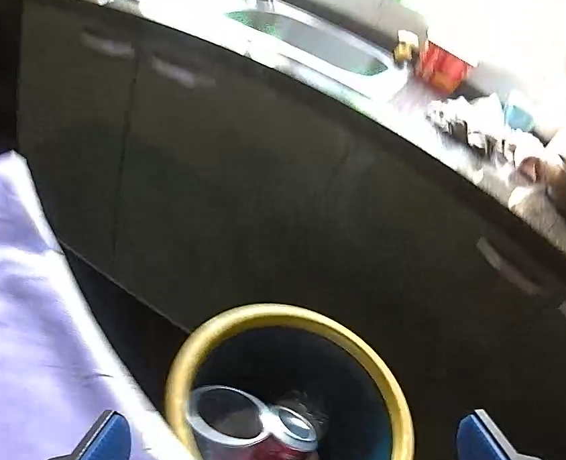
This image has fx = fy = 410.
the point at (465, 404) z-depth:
73 cm.
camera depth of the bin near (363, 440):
39 cm.
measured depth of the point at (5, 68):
82 cm.
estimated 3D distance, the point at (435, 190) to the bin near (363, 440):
36 cm.
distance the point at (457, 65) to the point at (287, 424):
84 cm.
